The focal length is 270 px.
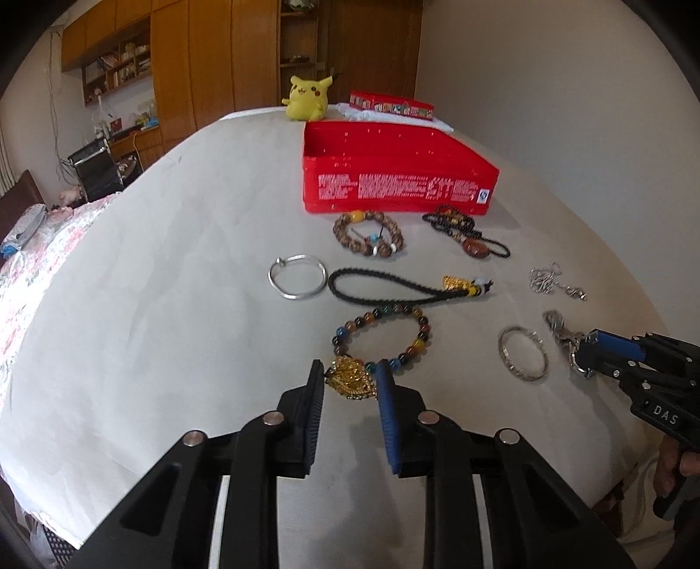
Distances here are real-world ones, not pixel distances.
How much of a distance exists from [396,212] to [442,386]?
0.214 m

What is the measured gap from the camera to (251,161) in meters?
0.418

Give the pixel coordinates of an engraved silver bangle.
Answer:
(523, 360)

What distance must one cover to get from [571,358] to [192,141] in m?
0.922

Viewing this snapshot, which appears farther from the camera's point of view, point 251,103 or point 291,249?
point 251,103

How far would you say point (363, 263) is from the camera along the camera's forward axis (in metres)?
0.235

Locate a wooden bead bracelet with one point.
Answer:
(367,234)

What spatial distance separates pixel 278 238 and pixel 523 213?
0.366m

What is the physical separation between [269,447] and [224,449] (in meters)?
0.016

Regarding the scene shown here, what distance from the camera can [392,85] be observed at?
209.6 centimetres

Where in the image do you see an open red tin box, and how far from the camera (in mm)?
(393, 188), 282 mm

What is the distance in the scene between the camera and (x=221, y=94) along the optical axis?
1.504m

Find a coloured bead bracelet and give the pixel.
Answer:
(420,337)

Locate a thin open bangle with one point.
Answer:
(297, 282)

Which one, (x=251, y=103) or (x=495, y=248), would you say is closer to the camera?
(x=495, y=248)

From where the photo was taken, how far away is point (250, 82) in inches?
58.71

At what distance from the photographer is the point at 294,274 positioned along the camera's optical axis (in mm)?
221

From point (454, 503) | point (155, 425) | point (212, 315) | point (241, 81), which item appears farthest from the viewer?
point (241, 81)

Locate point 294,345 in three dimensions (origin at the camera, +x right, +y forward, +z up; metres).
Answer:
(-0.037, 0.175, -0.031)

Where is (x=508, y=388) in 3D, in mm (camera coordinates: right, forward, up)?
(111, 156, -63)

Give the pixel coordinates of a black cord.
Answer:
[385,295]

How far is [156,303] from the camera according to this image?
0.622 ft

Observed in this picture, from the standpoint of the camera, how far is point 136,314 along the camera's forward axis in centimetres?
18.0
